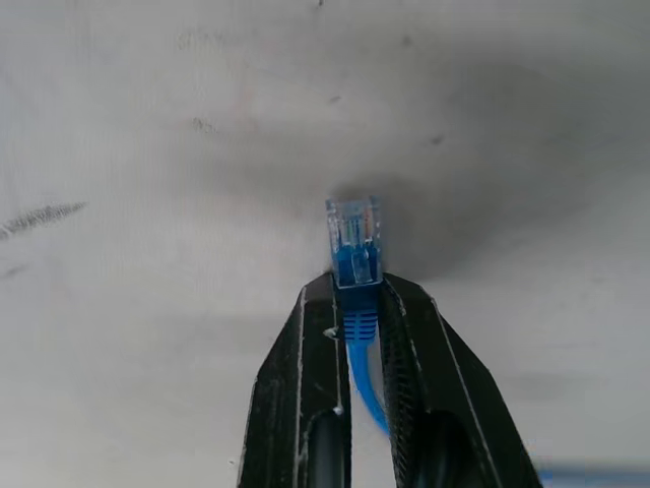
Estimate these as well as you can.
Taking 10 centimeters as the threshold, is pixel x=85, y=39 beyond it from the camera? No
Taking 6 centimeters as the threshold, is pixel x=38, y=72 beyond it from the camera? Yes
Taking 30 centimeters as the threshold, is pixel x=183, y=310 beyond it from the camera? No
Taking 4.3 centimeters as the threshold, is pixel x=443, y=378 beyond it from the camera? Yes
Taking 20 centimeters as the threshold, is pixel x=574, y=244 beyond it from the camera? No
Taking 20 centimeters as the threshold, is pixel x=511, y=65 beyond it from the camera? No
